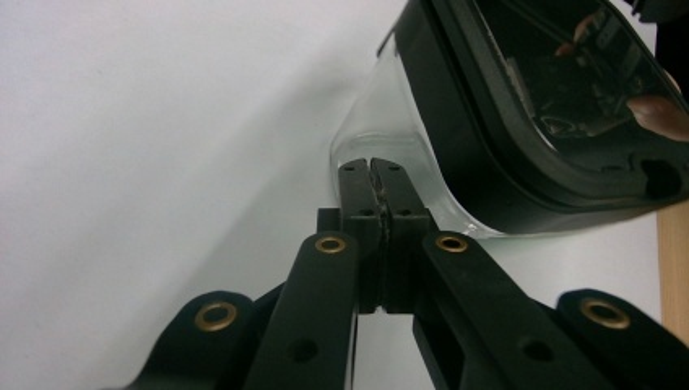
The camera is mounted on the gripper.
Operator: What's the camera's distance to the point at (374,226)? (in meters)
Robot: 0.083 meters
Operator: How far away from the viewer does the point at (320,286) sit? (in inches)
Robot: 2.5 inches
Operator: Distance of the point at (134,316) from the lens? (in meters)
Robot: 0.107 meters
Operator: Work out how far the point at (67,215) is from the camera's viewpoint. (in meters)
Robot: 0.113 meters
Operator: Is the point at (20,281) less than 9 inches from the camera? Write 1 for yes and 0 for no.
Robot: 1
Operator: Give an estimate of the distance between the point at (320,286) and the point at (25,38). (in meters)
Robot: 0.157 meters
